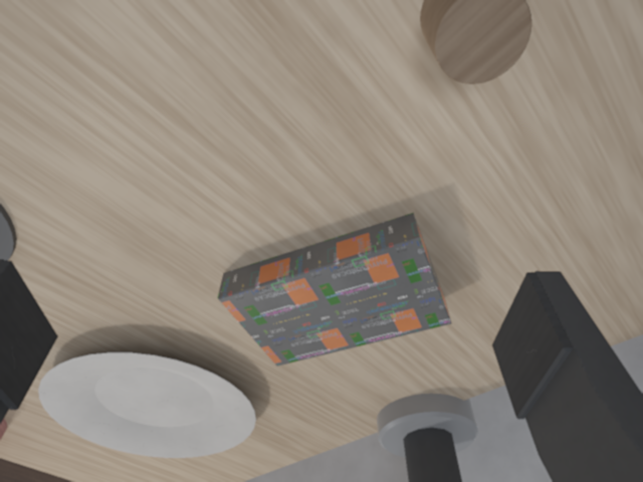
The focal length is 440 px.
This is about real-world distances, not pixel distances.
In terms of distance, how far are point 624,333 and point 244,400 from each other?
0.298 metres

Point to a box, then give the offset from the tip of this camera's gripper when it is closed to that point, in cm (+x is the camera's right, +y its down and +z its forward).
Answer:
[339,293], offset (2.0, 1.8, 17.4)

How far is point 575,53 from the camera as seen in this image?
0.639 feet

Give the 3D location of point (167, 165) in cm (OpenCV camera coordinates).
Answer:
(-8.2, -4.0, 23.4)

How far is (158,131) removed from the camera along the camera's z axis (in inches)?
8.70

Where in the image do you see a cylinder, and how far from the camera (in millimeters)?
(476,36), 158 millimeters

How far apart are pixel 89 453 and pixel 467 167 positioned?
484 mm

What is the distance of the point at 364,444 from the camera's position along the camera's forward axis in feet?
1.904

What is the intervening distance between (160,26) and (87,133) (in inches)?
2.76

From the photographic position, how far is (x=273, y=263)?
272 mm

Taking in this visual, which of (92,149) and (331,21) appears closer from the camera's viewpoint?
(331,21)

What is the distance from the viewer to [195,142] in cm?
22.5

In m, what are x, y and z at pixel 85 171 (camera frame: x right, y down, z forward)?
(-0.127, -0.038, 0.237)

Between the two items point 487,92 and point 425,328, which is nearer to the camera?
point 487,92

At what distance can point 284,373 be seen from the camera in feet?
1.198

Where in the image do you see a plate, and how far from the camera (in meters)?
[147,405], 0.394 meters

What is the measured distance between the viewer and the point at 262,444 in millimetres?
453

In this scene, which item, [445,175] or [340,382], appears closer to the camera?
[445,175]

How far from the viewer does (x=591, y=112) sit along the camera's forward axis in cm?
21.3

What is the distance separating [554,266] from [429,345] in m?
0.109
